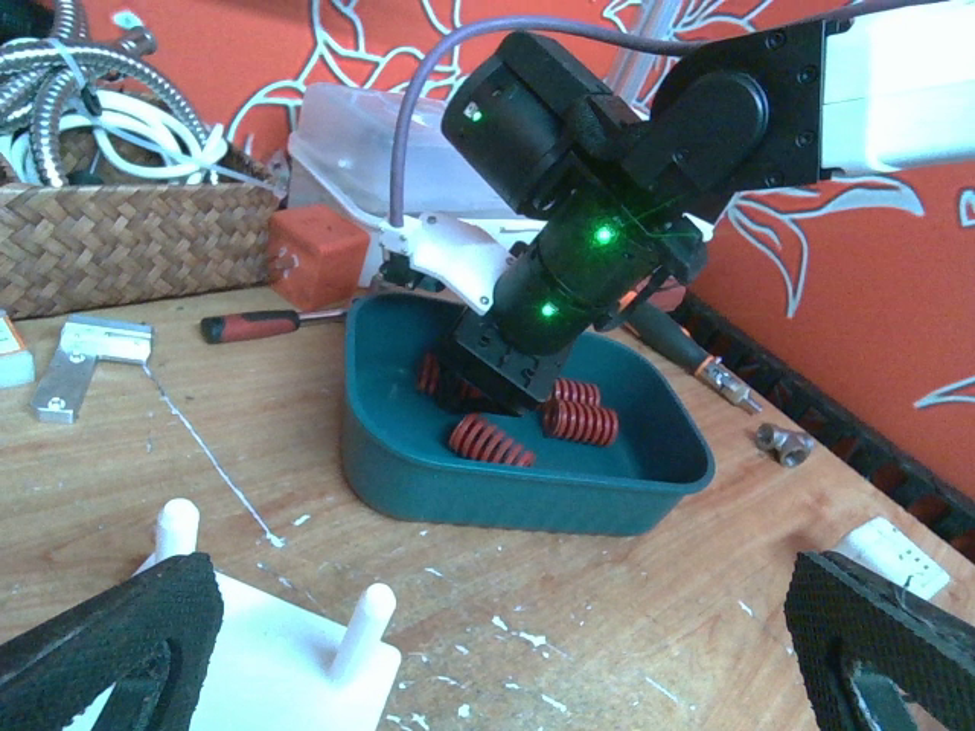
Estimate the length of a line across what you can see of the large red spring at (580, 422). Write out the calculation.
True size ≈ 5.7 cm
Endpoints: (545, 415), (618, 430)
Size in pixels = √((618 − 545)² + (430 − 415)²) = 75 px
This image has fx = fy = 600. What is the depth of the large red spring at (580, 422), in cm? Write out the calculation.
Distance = focal length × true size / size in pixels = 600 × 5.7 / 75 = 45.6 cm
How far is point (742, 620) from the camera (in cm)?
37.8
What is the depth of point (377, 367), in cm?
42.9
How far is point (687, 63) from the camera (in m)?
0.232
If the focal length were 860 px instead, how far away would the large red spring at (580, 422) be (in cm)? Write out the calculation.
Distance = focal length × true size / size in pixels = 860 × 5.7 / 75 = 65.4 cm
